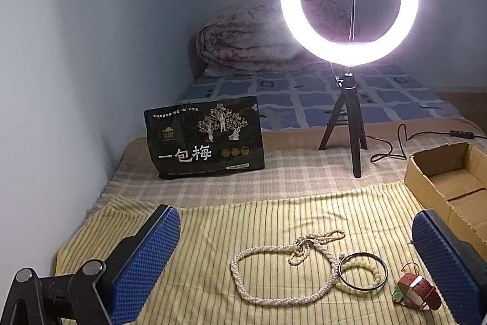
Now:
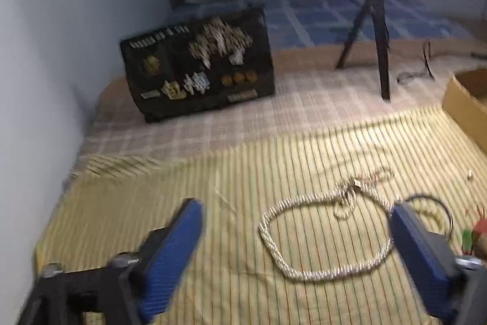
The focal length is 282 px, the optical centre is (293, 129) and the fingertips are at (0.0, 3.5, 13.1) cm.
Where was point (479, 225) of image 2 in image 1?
[403, 281]
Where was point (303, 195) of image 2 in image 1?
[268, 244]
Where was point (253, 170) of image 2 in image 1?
[235, 222]
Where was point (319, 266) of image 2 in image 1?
[269, 295]
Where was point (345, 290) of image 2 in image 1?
[285, 315]
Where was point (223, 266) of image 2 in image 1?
[199, 285]
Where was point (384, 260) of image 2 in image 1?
[320, 298]
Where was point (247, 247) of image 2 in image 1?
[219, 275]
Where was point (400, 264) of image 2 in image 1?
[333, 302]
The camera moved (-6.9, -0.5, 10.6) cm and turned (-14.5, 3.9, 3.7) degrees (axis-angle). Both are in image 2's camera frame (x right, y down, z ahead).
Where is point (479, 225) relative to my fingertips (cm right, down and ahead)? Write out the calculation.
Match in image 1: (403, 281)
Lens distortion: too large to triangulate
Depth by eye ~ 23.8 cm
Right of the camera ~ 19.7 cm
Down from the camera ~ 10.2 cm
Offset = (right, down, depth) - fingertips = (19.7, 10.2, 23.8) - (0.0, 3.5, 13.1) = (19.7, 6.7, 10.7) cm
Is that point where the fingertips would close? no
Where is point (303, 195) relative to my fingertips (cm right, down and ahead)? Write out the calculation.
Match in image 1: (268, 244)
Lens distortion: small
Corrected for the turn = (268, 244) rotated by (14.5, -3.9, -3.7) degrees = (256, 169)
Parallax in x = 256 - 303 = -47 px
Pixels from centre = 256 - 293 = -37 px
Depth = (focal length * move right - pixels from centre * move ahead) / parallax = (282 * (-6.9) - (-37) * 10.6) / (-47) = (-1945.8 - (-392.2)) / (-47) = -1553.6 / (-47) = 33.1 cm
Right of the camera = (x - centre x) * depth / focal length = (303 - 293) * 33.1 / 282 = 1.2 cm
Down from the camera = (y - centre y) * depth / focal length = (195 - 129) * 33.1 / 282 = 7.7 cm
Offset = (right, down, depth) - fingertips = (1.2, 7.7, 33.1) - (0.0, 3.5, 13.1) = (1.2, 4.2, 20.0) cm
Is that point where the fingertips would close? no
